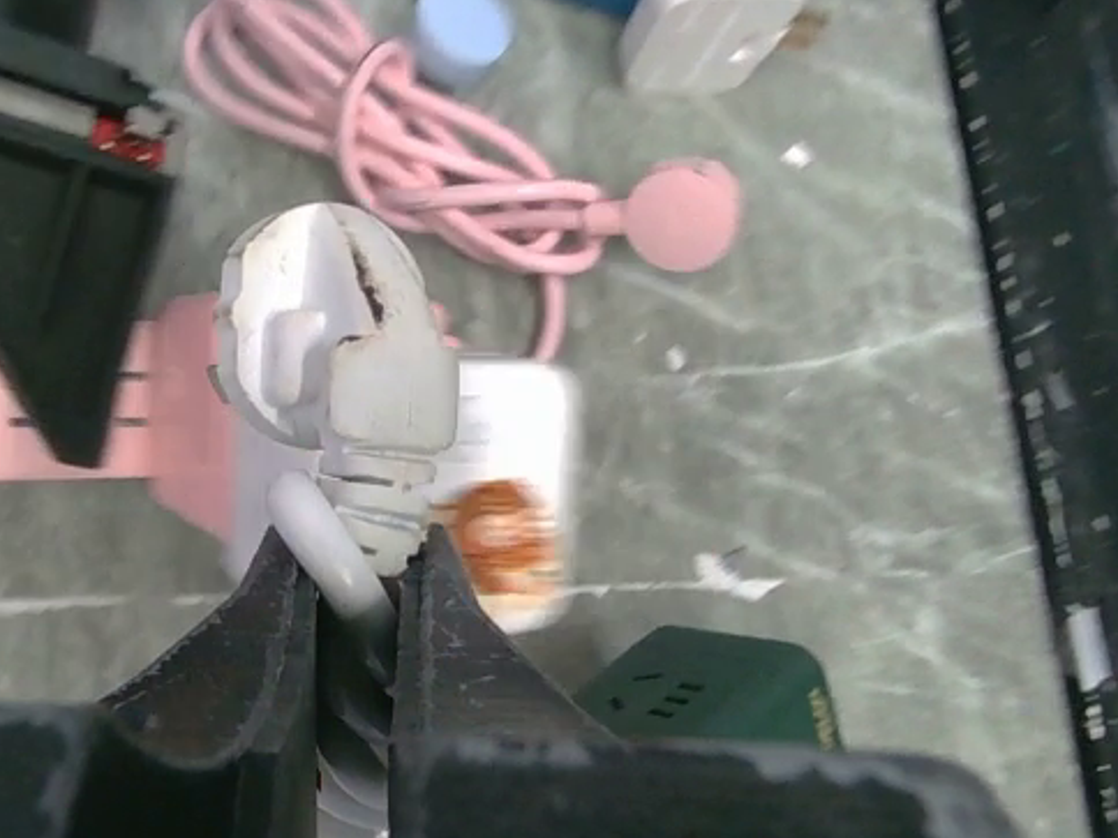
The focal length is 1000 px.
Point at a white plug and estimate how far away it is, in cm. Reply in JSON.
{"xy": [721, 3], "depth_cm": 35.0}
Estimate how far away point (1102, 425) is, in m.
0.388
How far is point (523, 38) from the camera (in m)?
0.403
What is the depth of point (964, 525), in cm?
37.2
